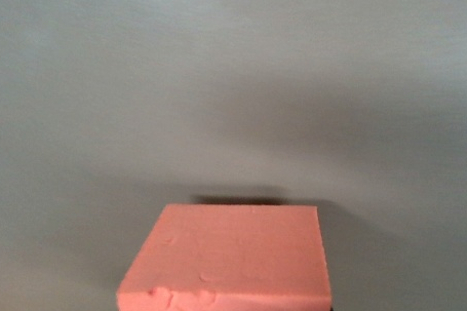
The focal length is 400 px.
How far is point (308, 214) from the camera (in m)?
0.152
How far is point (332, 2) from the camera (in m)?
0.157
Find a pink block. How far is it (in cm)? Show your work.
Position in the image: (225, 295)
Edges: (119, 307), (329, 307)
Span in pixels = 329 - 119 = 210 px
Real span ≈ 6.0 cm
Distance = focal length · real span / span in pixels = 400 · 6.0 / 210 = 11.4 cm
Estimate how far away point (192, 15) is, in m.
0.162
